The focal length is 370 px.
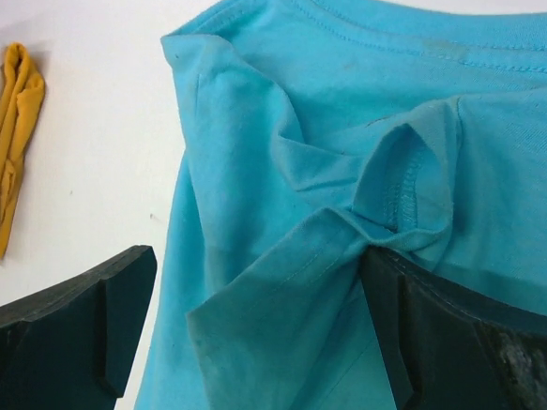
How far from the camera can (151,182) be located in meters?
0.241

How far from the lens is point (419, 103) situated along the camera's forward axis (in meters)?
0.145

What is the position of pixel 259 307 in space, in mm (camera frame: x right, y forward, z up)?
(-5, 131, -36)

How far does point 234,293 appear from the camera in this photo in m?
0.130

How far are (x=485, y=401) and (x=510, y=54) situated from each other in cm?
12.2

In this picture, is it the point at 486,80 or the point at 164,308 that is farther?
the point at 164,308

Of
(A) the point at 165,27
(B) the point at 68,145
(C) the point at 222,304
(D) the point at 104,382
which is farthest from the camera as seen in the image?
(B) the point at 68,145

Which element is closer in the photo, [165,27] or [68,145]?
[165,27]

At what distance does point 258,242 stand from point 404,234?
2.33 inches

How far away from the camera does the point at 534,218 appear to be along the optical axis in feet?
0.404

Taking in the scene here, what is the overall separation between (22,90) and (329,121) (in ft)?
1.013

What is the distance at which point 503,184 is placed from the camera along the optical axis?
0.128m

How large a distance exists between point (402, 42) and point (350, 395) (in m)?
0.146

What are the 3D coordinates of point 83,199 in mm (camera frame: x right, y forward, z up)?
(-148, 285, 4)

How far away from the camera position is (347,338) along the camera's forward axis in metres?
0.146

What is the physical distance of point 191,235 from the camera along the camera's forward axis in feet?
0.605

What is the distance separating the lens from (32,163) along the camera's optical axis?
0.338m

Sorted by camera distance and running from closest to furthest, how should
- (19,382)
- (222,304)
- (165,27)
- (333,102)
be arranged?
(19,382) < (222,304) < (333,102) < (165,27)

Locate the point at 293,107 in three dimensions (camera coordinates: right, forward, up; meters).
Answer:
(0.009, 0.169, 0.045)

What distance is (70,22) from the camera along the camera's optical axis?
0.320 metres

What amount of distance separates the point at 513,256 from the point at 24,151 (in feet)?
1.300

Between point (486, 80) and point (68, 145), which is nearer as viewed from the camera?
point (486, 80)

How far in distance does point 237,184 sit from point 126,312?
0.067 m
